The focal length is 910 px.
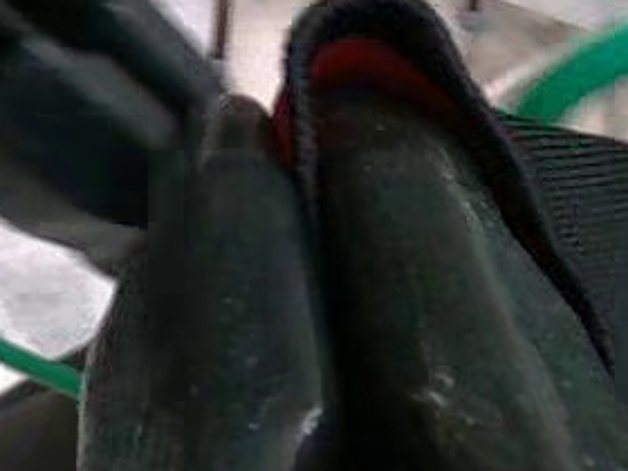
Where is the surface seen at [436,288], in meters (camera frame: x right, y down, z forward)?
(0.008, 0.003, 0.062)

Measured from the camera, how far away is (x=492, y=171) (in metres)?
0.08

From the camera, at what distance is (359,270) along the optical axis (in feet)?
0.21

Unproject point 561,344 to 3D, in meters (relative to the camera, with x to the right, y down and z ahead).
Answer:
(0.016, 0.007, 0.063)

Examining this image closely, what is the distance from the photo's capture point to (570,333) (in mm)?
65

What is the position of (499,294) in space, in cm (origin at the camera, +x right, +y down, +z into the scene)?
(1.2, 0.4, 6.2)

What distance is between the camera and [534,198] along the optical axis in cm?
8.3

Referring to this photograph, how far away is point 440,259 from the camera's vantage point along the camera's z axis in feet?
0.21

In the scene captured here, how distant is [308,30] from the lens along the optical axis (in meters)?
0.08

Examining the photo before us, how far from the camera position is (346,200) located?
0.07m

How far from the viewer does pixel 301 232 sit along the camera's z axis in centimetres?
6.6

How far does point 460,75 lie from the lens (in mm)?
83
